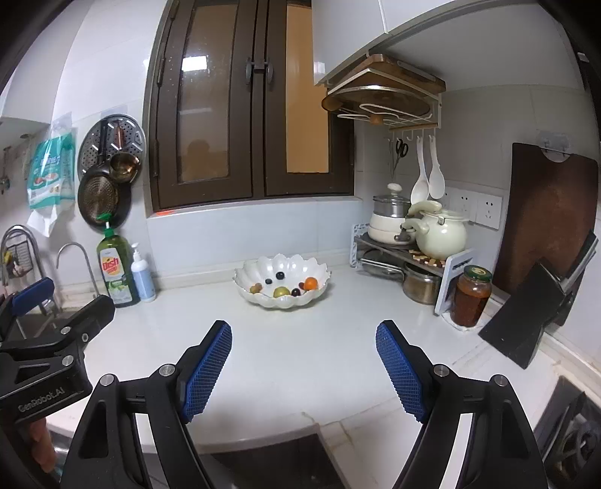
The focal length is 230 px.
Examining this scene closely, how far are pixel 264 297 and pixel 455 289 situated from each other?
0.50 meters

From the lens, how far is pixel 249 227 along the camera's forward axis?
75.4 centimetres

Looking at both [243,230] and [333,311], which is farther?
[243,230]

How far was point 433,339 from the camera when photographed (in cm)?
46.4

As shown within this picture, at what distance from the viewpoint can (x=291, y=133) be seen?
0.76 meters

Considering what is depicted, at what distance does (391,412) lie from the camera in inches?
11.82

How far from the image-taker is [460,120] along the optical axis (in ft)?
1.64

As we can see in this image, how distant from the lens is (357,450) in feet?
0.79

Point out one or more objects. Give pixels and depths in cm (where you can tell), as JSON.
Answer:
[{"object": "kettle", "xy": [441, 232], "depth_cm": 53.8}, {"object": "white scalloped bowl", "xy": [281, 302], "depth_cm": 56.2}, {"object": "small orange fruit", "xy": [310, 283], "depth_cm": 66.6}, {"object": "dark cutting board", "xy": [545, 218]}, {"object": "jar", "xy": [471, 296], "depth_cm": 45.3}]

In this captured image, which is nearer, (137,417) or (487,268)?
(137,417)

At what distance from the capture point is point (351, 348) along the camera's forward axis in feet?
1.53

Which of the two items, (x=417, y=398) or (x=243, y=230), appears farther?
(x=243, y=230)

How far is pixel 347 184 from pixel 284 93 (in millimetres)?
439

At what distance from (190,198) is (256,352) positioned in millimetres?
564

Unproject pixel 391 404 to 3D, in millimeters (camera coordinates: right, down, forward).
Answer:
(149, 249, 316)

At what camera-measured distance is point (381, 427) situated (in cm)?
27.6

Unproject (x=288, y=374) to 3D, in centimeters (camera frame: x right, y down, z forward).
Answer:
(-3.0, 21.8, 39.8)

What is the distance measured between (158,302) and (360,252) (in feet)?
2.39
